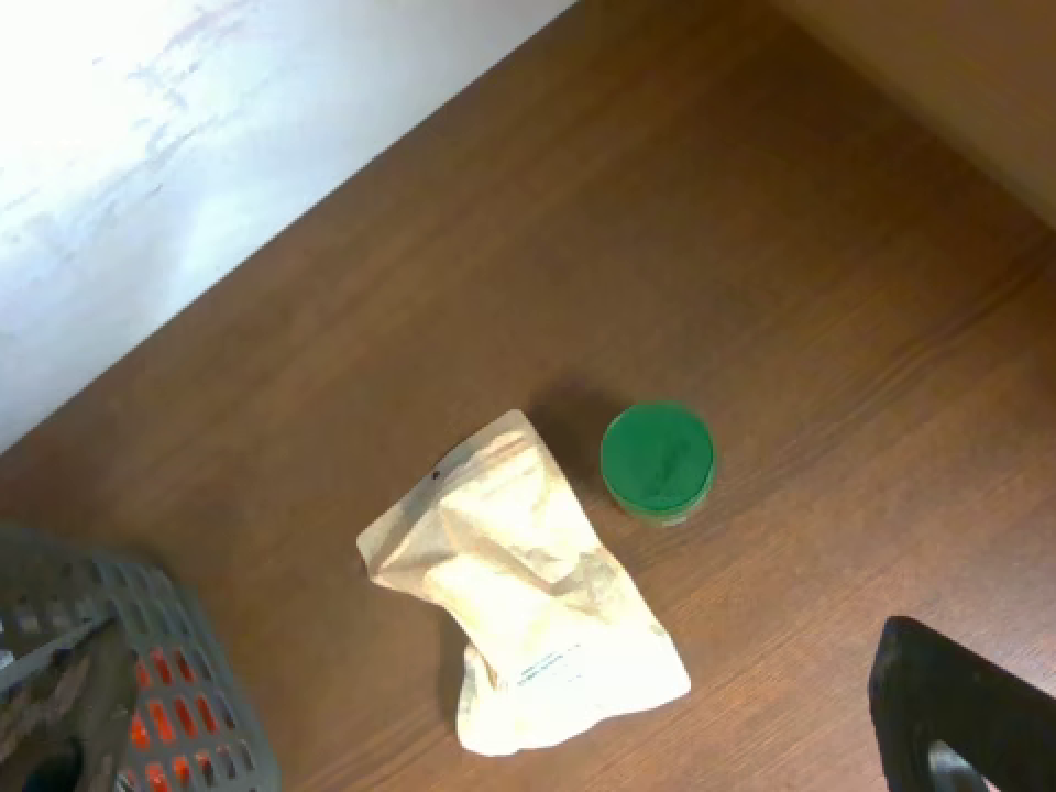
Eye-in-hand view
**Would 'it's to the right of the green-lidded jar' be a correct hint for locating the white pouch in this photo?
1. yes
2. no**
2.

**From the camera's view, does putting your hand on the right side of the white pouch and pushing move the white pouch toward the green-lidded jar?
1. yes
2. no**
2.

